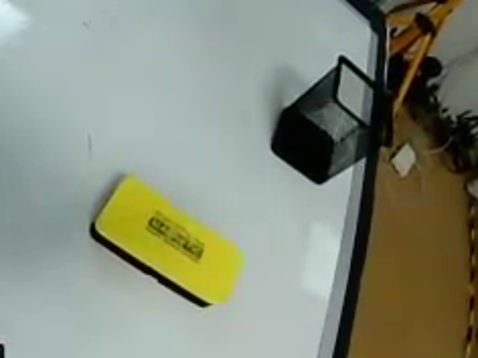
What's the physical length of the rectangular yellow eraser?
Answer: I'd put the rectangular yellow eraser at 0.109 m.
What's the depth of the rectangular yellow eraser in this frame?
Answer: Maybe 0.285 m.
